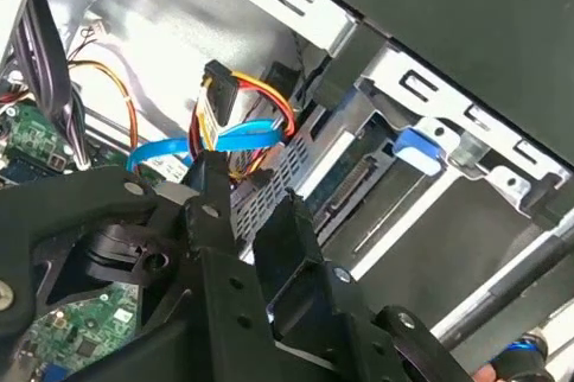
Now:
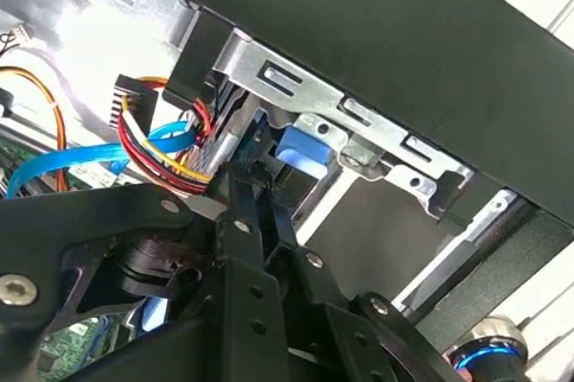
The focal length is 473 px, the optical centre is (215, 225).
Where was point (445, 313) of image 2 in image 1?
[529, 301]
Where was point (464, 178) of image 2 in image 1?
[561, 179]
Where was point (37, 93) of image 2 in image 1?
[112, 86]
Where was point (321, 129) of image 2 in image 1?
[438, 132]
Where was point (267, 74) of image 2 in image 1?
[408, 81]
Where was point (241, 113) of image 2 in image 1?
[349, 114]
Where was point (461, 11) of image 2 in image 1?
out of view
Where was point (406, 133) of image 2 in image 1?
[519, 138]
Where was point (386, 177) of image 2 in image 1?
[486, 176]
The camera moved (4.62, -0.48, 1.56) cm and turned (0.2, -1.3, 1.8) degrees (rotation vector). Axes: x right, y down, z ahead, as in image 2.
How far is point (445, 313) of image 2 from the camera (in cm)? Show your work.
In image 1: (529, 301)
Lens distortion: small
With the camera's turn undone = (529, 301) rotated by (-0.2, 1.3, -1.8) degrees = (547, 294)
Parallax in x = 547 − 445 = 102 px
Pixels from centre = 547 − 215 = 332 px
Depth = (focal length × move right − pixels from centre × move ahead) ÷ parallax = (473 × 4.62 − 332 × 1.56) ÷ 102 = (2185.26 − 517.92) ÷ 102 = 1667.34 ÷ 102 = 16.3 cm
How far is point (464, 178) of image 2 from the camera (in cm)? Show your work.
In image 1: (561, 179)
Lens distortion: small
With the camera's turn undone = (561, 179) rotated by (-0.2, 1.3, -1.8) degrees = (576, 169)
Parallax in x = 576 − 464 = 112 px
Pixels from centre = 576 − 215 = 361 px
Depth = (focal length × move right − pixels from centre × move ahead) ÷ parallax = (473 × 4.62 − 361 × 1.56) ÷ 112 = (2185.26 − 563.16) ÷ 112 = 1622.1 ÷ 112 = 14.5 cm
